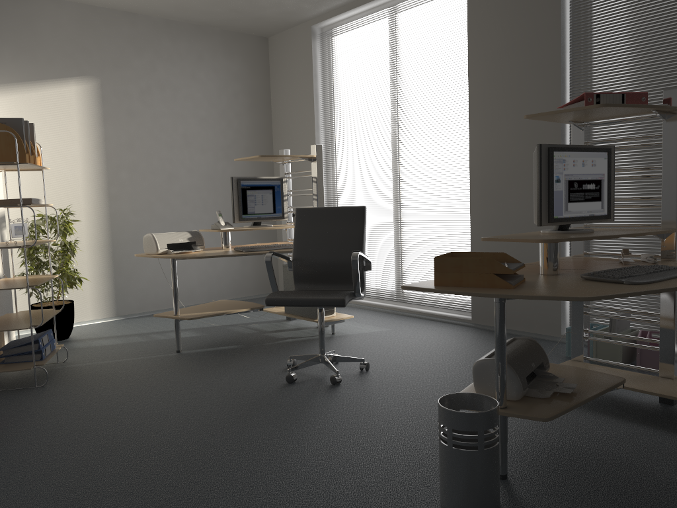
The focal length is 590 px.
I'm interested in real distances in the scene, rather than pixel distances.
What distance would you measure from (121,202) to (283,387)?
3.20 meters

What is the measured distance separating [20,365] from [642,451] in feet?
11.3

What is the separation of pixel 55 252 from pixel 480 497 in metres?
4.27

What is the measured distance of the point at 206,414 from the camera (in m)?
3.05

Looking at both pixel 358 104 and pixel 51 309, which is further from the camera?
pixel 358 104

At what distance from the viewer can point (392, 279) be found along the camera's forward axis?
19.1ft

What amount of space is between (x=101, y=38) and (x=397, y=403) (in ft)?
14.9

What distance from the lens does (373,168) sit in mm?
5907

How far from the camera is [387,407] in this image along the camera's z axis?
10.0 feet

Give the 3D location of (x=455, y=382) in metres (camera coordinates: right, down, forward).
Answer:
(0.68, 0.75, 3.43)

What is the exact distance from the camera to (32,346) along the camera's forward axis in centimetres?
360

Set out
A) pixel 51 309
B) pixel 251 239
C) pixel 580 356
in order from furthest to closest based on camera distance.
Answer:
pixel 251 239
pixel 51 309
pixel 580 356

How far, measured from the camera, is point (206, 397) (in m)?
3.32

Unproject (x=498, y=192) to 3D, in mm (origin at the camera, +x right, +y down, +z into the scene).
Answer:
(1255, -486, 4609)

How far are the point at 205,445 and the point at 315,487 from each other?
667 mm

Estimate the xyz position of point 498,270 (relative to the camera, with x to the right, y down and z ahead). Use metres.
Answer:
(0.60, 0.06, 2.21)

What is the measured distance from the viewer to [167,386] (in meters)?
3.55

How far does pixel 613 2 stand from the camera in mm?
3902

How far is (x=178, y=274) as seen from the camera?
20.3ft

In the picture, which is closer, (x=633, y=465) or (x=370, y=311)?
(x=633, y=465)

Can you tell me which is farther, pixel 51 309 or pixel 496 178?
pixel 496 178

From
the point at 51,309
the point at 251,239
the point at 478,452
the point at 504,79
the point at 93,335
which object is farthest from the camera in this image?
the point at 251,239

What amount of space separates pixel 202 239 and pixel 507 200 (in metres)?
2.40
